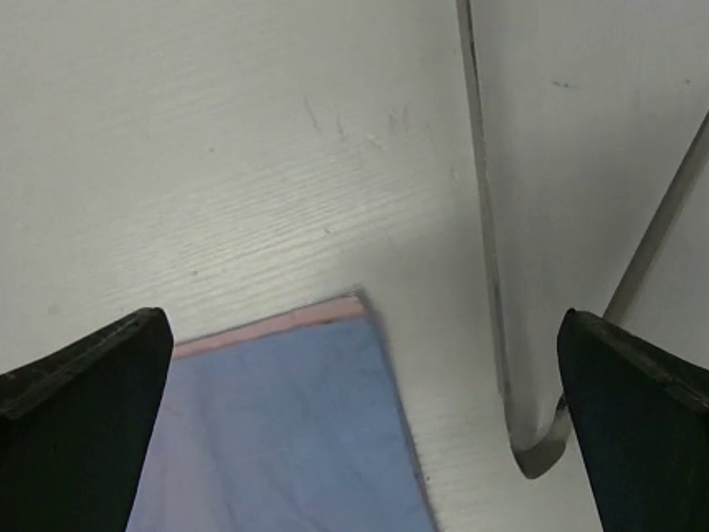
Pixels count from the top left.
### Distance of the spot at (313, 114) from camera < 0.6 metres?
Yep.

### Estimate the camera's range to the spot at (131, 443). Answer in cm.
13.0 centimetres.

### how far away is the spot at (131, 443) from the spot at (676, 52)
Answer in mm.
233 millimetres.

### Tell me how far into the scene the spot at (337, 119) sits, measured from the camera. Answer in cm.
26.3 centimetres.

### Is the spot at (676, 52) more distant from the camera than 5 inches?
Yep.

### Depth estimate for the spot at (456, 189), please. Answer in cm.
25.9 centimetres.

